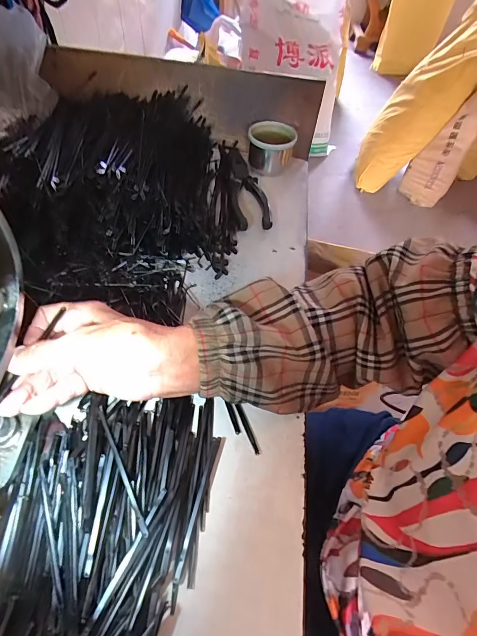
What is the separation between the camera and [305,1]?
181.3 cm

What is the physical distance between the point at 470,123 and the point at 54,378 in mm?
1935

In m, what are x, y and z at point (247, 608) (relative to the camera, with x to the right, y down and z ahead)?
(0.006, 0.192, 0.234)

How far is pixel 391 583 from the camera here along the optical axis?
0.838 feet

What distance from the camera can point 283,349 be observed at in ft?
0.888

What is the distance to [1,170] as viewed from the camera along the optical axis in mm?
393

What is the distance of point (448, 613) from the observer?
0.216 m

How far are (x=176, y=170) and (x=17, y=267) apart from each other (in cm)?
28.6

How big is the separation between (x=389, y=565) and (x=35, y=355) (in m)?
0.307

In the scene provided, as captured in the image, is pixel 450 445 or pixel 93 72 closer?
pixel 450 445

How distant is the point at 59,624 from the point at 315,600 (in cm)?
27.8

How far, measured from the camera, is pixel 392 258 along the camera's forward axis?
28.8 cm

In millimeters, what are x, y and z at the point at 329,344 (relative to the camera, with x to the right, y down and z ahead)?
(77, 23, 298)

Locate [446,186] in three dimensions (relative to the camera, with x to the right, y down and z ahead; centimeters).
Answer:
(105.6, -66.9, 179.0)

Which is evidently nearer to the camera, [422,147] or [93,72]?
[93,72]

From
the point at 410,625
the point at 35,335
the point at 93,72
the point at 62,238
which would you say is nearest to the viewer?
the point at 410,625

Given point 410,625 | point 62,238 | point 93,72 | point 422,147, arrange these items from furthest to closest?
point 422,147 → point 93,72 → point 62,238 → point 410,625

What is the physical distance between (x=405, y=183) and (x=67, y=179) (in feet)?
5.979

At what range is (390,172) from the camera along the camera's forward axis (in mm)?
1786

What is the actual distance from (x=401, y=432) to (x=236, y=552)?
0.564 feet

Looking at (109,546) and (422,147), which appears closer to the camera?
(109,546)

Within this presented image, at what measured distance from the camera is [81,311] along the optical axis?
0.284 metres

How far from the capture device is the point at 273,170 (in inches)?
20.82
